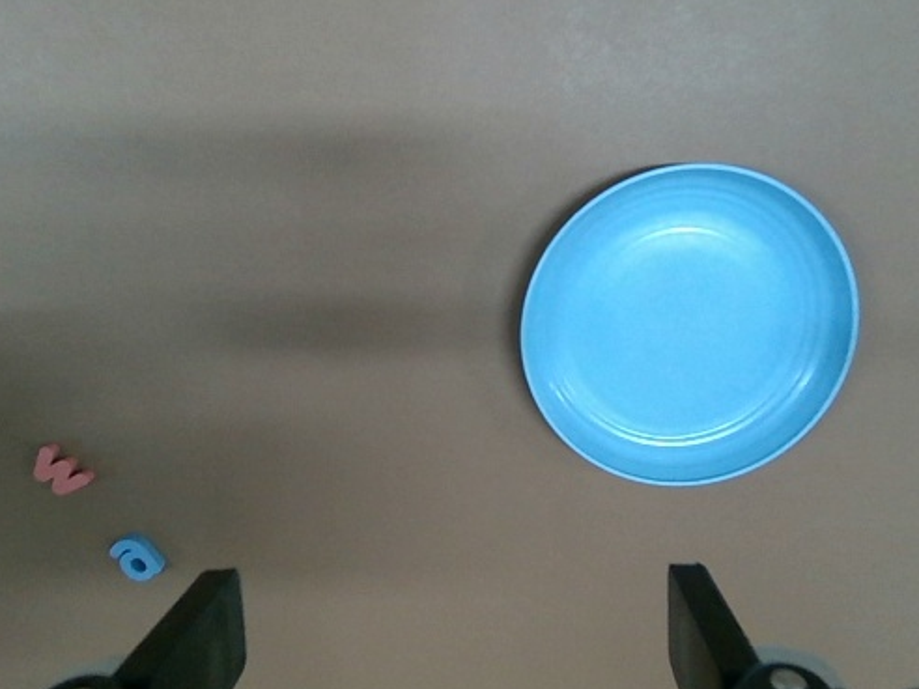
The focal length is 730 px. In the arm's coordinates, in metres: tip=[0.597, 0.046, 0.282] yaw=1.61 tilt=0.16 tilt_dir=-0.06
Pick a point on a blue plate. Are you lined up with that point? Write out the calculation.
Blue plate: pixel (690, 318)
Going straight down, the gripper lands at: (488, 284)
Gap right in the image ≈ 0.122 m
Gap up in the image ≈ -0.022 m
Image right, in the arm's axes = (cos(yaw), sin(yaw)) = (cos(1.61), sin(1.61)) = (-0.039, 0.999)
Image up, in the arm's axes = (-sin(yaw), cos(yaw)) = (-0.999, -0.039)
Move = gap right × image right + gap up × image up = 0.122 × (-0.039, 0.999) + (-0.022) × (-0.999, -0.039) = (0.017, 0.123) m
Goal = tip + move = (0.597, 0.046) + (0.017, 0.123) = (0.614, 0.169) m
Distance to move = √(0.017² + 0.123²) = 0.124 m
Lined up (within 0.02 m)? 0.124 ≥ 0.02, so no
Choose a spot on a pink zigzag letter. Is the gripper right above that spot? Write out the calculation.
Pink zigzag letter: pixel (55, 469)
Going straight down, the gripper lands at: (488, 284)
Gap right in the image ≈ -0.281 m
Gap up in the image ≈ -0.115 m
Image right, in the arm's axes = (cos(yaw), sin(yaw)) = (cos(1.61), sin(1.61)) = (-0.039, 0.999)
Image up, in the arm's axes = (-sin(yaw), cos(yaw)) = (-0.999, -0.039)
Move = gap right × image right + gap up × image up = -0.281 × (-0.039, 0.999) + (-0.115) × (-0.999, -0.039) = (0.126, -0.276) m
Goal = tip + move = (0.597, 0.046) + (0.126, -0.276) = (0.723, -0.230) m
Distance to move = √(0.126² + (-0.276)²) = 0.303 m
Lined up (within 0.02 m)? 0.303 ≥ 0.02, so no
